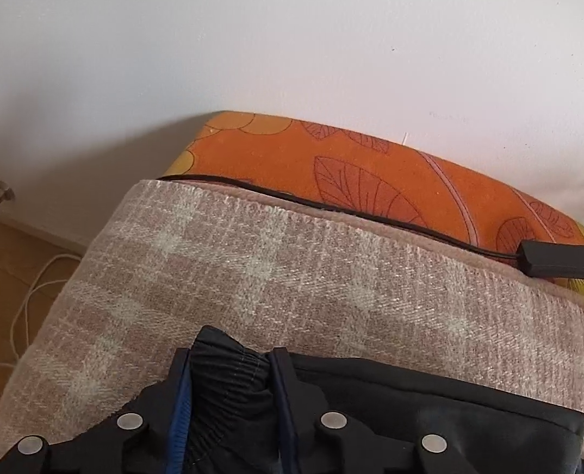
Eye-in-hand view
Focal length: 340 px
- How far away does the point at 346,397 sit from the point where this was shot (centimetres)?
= 11
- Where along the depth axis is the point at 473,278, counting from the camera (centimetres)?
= 16
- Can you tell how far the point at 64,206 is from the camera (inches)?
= 18
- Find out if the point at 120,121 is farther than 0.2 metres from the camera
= yes
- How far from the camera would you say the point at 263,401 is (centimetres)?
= 9
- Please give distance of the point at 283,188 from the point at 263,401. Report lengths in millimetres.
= 126
